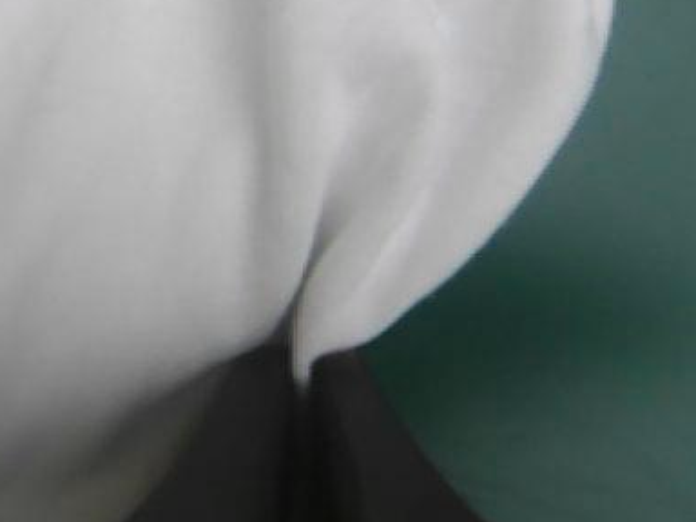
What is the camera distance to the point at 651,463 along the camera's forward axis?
0.130 m

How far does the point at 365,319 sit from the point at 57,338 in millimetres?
38

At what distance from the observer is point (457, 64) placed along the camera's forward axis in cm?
11.0

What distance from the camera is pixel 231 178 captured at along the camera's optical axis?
0.358 ft

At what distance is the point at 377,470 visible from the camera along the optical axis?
90 mm

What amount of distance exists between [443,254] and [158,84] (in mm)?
42

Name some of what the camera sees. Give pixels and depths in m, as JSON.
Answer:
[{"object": "T-shirt", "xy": [77, 147], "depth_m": 0.104}]

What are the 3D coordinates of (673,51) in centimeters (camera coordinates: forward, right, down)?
(11.2, 4.0, -2.6)

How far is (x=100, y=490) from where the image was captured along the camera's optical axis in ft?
0.384

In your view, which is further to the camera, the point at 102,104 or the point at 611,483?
the point at 611,483

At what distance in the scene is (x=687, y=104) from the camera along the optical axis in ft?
0.374

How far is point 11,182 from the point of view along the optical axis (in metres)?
0.102

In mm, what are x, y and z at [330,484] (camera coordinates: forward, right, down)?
(92, -2, 22)

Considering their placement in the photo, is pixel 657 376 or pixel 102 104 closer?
pixel 102 104

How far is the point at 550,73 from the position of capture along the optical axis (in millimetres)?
111

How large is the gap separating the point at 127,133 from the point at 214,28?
16mm
